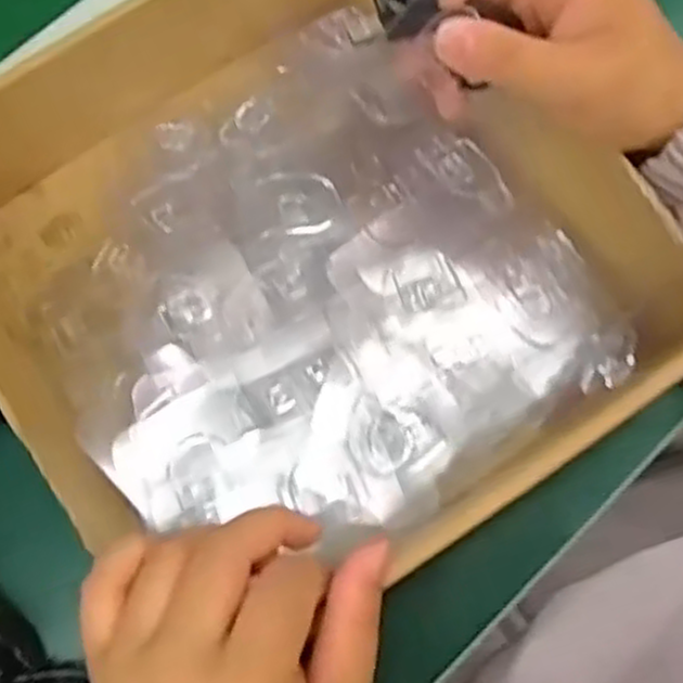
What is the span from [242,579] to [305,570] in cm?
1.9

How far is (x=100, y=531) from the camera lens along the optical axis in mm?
289

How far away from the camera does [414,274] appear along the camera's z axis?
0.36 metres

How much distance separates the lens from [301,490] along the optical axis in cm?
32.9

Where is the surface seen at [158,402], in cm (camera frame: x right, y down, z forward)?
(-7.5, 2.5, 34.3)

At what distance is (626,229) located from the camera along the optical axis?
0.36m

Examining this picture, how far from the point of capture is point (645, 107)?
0.31 meters

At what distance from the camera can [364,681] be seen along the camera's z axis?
263 mm

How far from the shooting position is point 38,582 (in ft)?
1.18

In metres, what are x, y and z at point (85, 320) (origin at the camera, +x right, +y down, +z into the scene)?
(-0.114, -0.009, 0.368)

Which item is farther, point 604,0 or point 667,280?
point 667,280

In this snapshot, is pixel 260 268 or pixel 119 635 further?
pixel 260 268

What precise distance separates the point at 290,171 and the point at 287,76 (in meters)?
0.06

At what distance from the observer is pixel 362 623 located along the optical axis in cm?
26.2

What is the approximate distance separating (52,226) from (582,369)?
0.24 m

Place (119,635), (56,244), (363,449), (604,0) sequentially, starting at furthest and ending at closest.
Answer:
(56,244) → (363,449) → (604,0) → (119,635)

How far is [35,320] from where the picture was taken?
367 mm

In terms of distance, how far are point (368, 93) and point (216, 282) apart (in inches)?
4.37

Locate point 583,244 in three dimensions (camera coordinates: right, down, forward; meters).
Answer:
(0.102, -0.042, 0.370)

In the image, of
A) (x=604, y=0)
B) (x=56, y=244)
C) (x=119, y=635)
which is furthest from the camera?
(x=56, y=244)

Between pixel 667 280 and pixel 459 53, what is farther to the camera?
pixel 667 280

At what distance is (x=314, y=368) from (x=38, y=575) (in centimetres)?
15.1

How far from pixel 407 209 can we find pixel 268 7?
11.9cm
